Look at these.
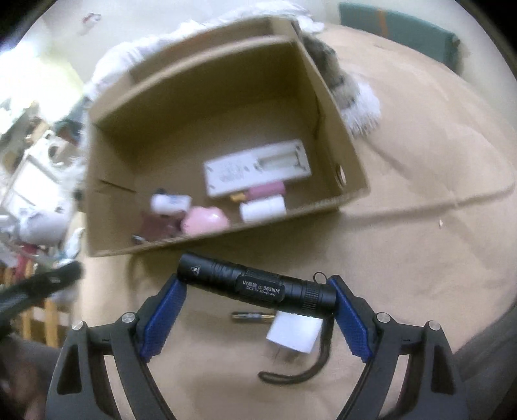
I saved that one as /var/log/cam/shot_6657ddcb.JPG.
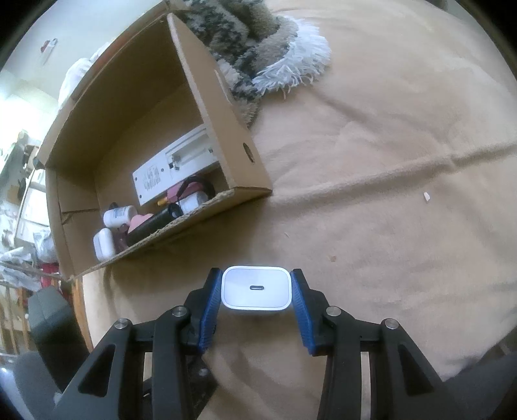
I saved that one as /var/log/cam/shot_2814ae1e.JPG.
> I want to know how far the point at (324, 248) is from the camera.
Roughly 0.144 metres from the viewpoint.
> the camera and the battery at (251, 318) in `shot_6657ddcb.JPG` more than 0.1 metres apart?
yes
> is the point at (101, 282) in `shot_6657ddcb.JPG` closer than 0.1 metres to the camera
no
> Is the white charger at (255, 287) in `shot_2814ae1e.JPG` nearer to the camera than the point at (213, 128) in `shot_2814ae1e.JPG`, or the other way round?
The point at (213, 128) in `shot_2814ae1e.JPG` is nearer.
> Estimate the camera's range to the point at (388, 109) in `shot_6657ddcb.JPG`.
The depth is 0.277 metres.
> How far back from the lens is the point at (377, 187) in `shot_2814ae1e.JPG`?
That's 0.135 metres.
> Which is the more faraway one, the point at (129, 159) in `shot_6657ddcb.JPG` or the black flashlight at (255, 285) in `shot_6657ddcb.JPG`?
The point at (129, 159) in `shot_6657ddcb.JPG`.
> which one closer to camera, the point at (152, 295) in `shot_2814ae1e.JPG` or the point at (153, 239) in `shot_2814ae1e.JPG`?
The point at (153, 239) in `shot_2814ae1e.JPG` sits closer.
